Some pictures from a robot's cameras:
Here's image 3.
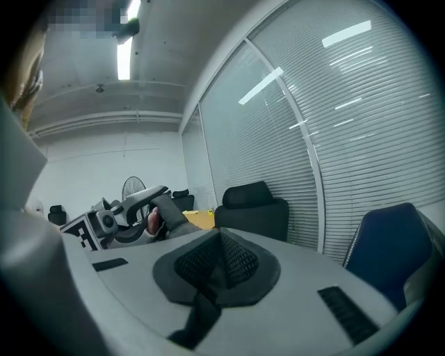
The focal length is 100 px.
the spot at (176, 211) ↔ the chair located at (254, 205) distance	59.6 cm
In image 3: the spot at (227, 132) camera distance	100.5 cm
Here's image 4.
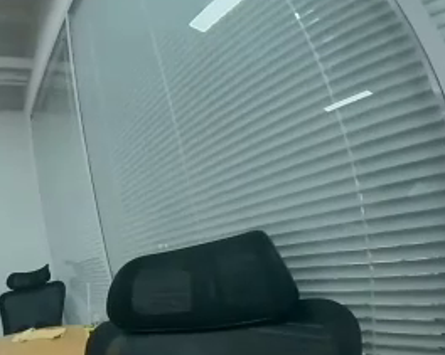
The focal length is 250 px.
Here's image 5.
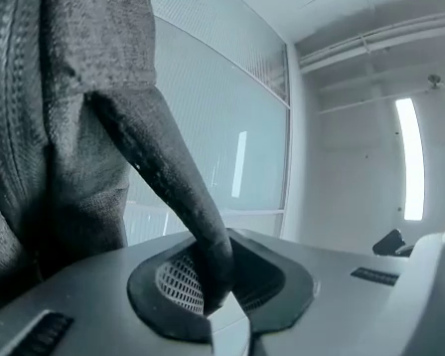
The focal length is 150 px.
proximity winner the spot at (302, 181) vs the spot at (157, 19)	the spot at (157, 19)
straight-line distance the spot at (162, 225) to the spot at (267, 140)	102.1 cm
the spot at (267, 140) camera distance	122.5 cm
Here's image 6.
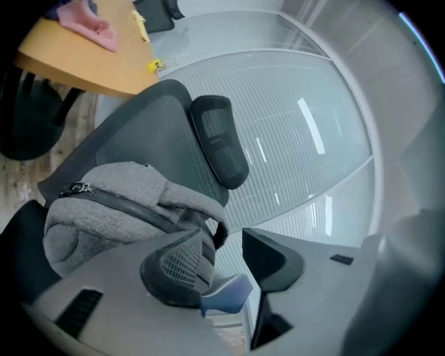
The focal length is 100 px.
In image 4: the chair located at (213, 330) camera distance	38.2 cm
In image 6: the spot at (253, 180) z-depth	51.9 cm
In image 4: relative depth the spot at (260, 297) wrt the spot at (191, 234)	-25.4 cm
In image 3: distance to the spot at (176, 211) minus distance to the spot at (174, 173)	-196.1 cm
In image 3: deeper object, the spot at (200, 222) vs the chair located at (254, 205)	the spot at (200, 222)
